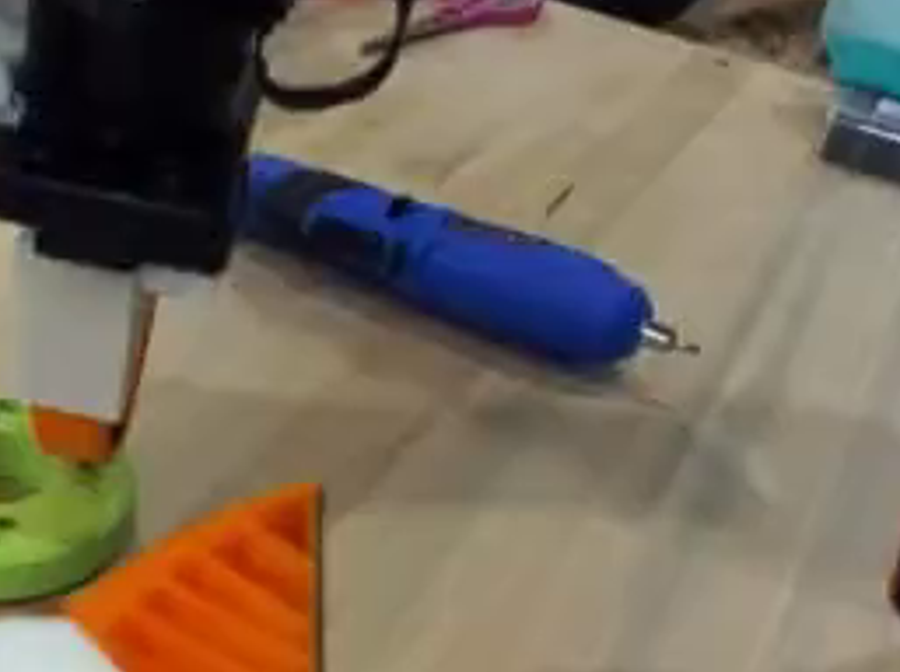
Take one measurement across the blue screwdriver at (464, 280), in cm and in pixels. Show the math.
Actual size ≈ 4.1 cm
Edge pixels: (451, 320), (482, 227)
Size in pixels = √((482 − 451)² + (320 − 227)²) = 98 px
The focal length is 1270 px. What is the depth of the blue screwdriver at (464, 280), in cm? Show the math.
Depth = focal length × actual size ÷ size in pixels = 1270 × 4.1 ÷ 98 = 53.1 cm
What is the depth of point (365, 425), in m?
0.493
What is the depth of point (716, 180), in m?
0.729
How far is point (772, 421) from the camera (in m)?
0.531
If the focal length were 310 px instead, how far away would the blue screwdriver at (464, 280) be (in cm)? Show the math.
Depth = focal length × actual size ÷ size in pixels = 310 × 4.1 ÷ 98 = 13.0 cm
